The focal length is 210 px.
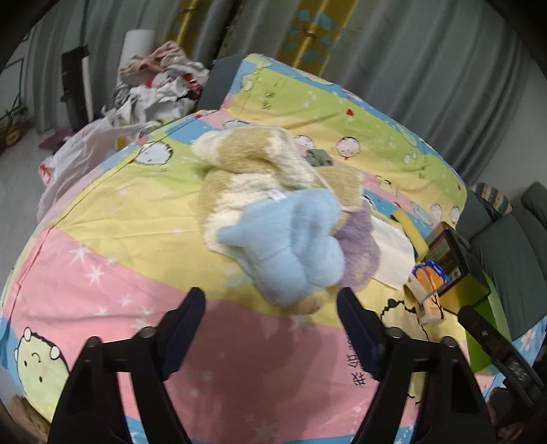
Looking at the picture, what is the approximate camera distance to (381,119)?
20.98 inches

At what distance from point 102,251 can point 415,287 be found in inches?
14.93

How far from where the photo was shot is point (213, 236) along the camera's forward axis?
0.208 meters

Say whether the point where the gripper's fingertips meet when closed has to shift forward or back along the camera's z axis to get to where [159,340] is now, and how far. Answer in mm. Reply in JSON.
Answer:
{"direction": "back", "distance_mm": 66}

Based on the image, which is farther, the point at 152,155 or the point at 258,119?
the point at 258,119

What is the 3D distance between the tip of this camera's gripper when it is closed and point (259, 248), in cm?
3.5

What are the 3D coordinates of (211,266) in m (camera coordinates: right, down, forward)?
(-0.057, 0.032, 0.195)

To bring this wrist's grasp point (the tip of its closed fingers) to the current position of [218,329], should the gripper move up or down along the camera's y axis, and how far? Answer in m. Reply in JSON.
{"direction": "down", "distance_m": 0.044}

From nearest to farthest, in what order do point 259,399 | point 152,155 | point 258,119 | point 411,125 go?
point 259,399, point 152,155, point 258,119, point 411,125

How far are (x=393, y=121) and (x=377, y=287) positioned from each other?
2.130 ft

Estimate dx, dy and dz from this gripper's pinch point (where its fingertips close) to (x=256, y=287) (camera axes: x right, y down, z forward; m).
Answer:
(-0.014, 0.017, 0.069)

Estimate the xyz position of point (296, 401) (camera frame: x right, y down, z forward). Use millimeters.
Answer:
(21, 135, 130)

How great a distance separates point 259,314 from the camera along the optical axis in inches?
7.10

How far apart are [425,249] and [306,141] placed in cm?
43.0

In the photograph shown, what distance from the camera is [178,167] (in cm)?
27.2

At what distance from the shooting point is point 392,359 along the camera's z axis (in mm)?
55

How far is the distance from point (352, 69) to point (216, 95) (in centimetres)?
67.6

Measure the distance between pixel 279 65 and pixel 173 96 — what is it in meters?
0.331

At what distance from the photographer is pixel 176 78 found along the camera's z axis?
16.39 inches

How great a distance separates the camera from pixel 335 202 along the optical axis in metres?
0.147

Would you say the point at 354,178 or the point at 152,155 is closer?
the point at 354,178

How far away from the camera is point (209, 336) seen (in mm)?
149

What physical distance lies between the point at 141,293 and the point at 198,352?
0.068 meters

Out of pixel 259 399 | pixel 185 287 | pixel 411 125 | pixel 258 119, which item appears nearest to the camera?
pixel 259 399

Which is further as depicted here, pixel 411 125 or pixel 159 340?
pixel 411 125

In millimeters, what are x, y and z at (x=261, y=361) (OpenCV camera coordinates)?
(-8, 104, 149)

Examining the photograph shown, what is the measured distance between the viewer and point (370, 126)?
20.81 inches
